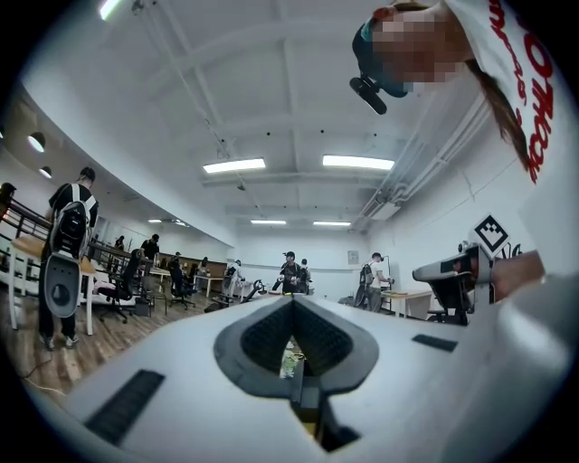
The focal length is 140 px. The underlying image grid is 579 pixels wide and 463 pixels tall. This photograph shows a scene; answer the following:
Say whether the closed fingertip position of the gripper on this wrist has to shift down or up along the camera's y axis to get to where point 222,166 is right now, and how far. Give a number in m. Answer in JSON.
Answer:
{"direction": "up", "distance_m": 1.176}

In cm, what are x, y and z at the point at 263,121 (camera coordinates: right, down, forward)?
(-49.3, -203.5, 212.3)

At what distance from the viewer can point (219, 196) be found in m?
4.258

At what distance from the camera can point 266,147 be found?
2679 mm

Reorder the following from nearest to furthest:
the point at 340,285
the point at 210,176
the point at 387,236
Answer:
the point at 210,176, the point at 387,236, the point at 340,285

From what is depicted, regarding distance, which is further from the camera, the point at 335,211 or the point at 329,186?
the point at 335,211

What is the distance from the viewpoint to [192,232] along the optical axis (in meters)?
5.681

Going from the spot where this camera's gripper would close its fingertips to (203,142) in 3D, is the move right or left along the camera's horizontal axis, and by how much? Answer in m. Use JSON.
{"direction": "left", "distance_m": 1.967}

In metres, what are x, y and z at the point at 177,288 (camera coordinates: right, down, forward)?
(-2.549, 1.335, 2.432)

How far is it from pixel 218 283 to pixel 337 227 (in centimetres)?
550.8

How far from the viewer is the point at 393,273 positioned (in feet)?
10.889

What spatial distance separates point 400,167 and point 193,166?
5197 mm

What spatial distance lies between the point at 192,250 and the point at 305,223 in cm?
519.7

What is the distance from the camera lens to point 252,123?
2153mm

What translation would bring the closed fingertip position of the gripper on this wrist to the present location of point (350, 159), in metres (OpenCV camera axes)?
(0.921, -1.144, 1.747)

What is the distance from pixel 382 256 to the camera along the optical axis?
408.3cm

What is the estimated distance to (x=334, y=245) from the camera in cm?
535.6

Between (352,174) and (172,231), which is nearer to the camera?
(352,174)

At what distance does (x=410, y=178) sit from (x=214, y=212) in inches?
224.02

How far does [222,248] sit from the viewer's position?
5.385 m

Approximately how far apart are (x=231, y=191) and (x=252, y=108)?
102.02 inches

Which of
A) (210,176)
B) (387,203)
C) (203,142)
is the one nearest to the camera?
(203,142)

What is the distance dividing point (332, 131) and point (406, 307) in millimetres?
4330

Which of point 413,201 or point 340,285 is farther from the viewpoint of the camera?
point 340,285

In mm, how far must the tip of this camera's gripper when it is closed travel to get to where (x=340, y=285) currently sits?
5630

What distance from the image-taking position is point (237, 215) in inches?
190.70

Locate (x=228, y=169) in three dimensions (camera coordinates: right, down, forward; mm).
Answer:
(-1098, -1085, 2188)
